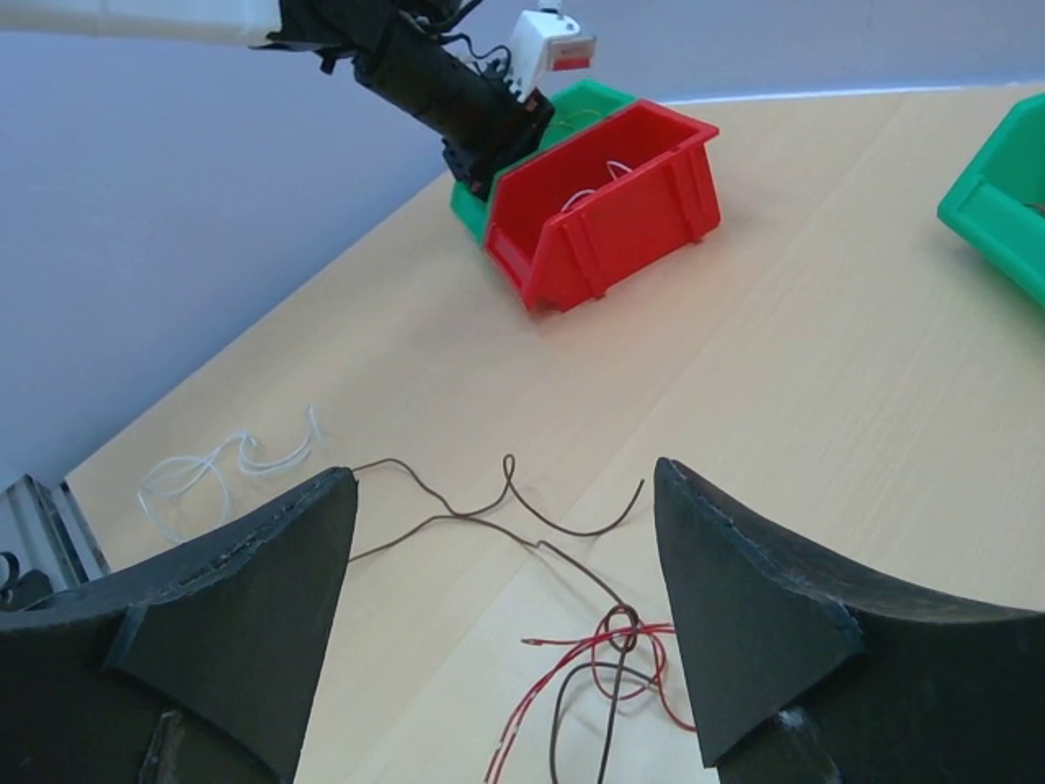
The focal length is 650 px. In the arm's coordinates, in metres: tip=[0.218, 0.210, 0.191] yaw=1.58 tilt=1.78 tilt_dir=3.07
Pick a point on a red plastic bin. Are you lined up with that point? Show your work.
Red plastic bin: pixel (560, 257)
Spot straight below the gripper: (680, 773)
Gap right in the image ≈ -0.009 m
Gap up in the image ≈ 0.326 m
Image right, in the arm's axes = (cos(yaw), sin(yaw)) = (cos(1.58), sin(1.58)) = (-0.009, 1.000)
Image up, in the arm's axes = (-sin(yaw), cos(yaw)) = (-1.000, -0.009)
Move = gap right * image right + gap up * image up = -0.009 * (-0.009, 1.000) + 0.326 * (-1.000, -0.009) = (-0.326, -0.012) m
Target = tip + move = (0.218, 0.210) + (-0.326, -0.012) = (-0.108, 0.198) m
Distance to move = sqrt((-0.326)^2 + (-0.012)^2) = 0.326 m
Lined up (within 0.02 m)? 0.326 >= 0.02, so no
